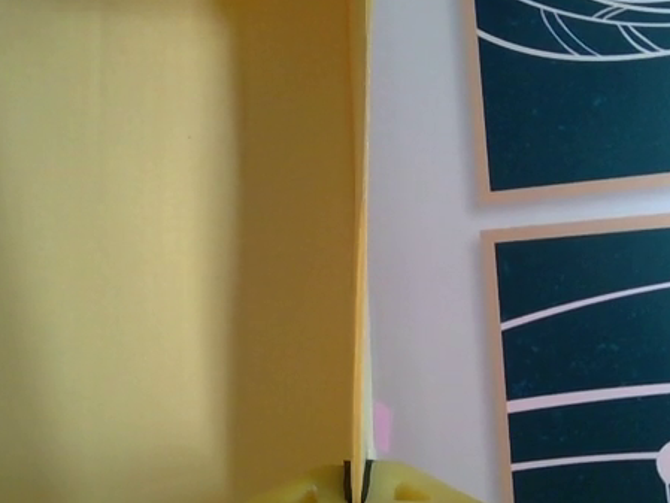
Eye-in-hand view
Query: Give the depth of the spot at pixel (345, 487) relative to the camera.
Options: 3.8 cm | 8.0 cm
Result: 8.0 cm
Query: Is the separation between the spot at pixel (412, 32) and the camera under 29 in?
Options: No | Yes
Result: Yes
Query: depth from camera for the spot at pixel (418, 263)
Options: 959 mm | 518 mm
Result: 518 mm
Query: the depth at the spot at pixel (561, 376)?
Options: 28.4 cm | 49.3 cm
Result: 49.3 cm
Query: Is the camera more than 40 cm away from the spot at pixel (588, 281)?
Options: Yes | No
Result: Yes
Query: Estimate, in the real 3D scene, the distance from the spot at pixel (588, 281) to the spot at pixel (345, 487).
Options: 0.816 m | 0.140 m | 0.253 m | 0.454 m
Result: 0.454 m
